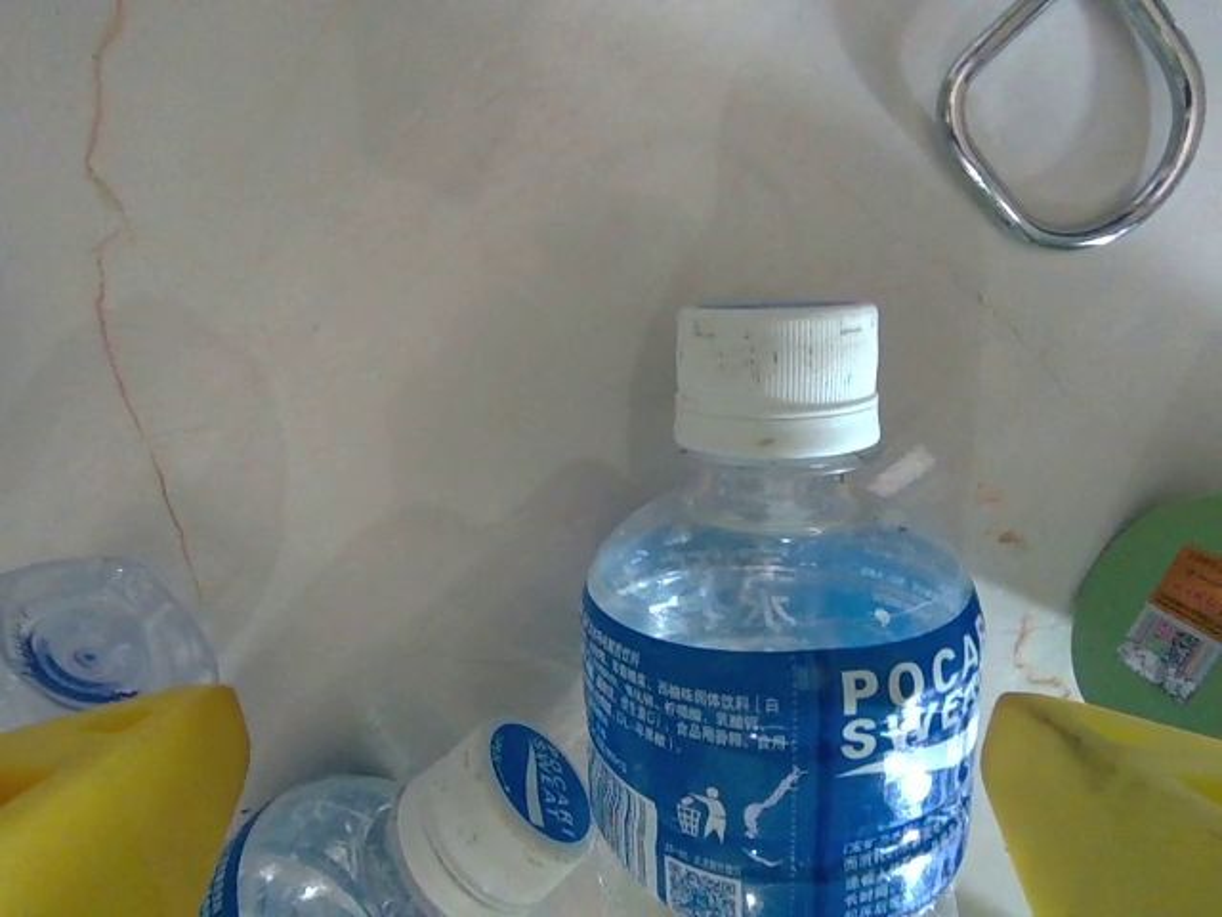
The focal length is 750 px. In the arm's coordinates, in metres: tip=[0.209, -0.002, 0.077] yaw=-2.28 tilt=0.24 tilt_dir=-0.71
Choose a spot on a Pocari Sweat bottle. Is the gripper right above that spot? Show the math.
Pocari Sweat bottle: pixel (774, 650)
Where the gripper would land: (617, 672)
Offset right in the image ≈ 0.020 m
Offset up in the image ≈ 0.007 m
Image right, in the arm's axes = (cos(yaw), sin(yaw)) = (cos(-2.28), sin(-2.28)) = (-0.651, -0.759)
Image up, in the arm's axes = (-sin(yaw), cos(yaw)) = (0.759, -0.651)
Move = offset right * image right + offset up * image up = 0.020 * (-0.651, -0.759) + 0.007 * (0.759, -0.651) = (-0.008, -0.020) m
Target = tip + move = (0.209, -0.002) + (-0.008, -0.020) = (0.201, -0.022) m
Distance to move = sqrt((-0.008)^2 + (-0.020)^2) = 0.022 m
Lined up (within 0.02 m)? 0.022 >= 0.02, so no
